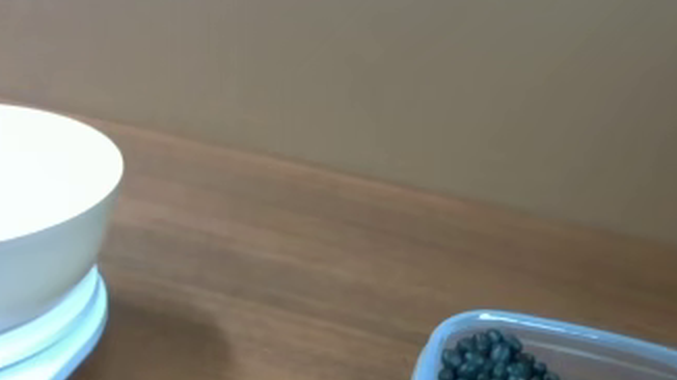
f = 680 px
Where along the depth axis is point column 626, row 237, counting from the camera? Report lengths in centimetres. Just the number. 60.0
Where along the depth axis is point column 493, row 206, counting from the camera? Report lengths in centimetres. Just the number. 62.3
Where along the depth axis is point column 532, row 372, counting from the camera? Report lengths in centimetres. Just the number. 30.7
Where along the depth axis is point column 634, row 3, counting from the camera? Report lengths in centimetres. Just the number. 53.0
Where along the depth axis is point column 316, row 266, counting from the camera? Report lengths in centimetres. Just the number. 49.1
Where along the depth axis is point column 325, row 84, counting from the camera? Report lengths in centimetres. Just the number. 62.4
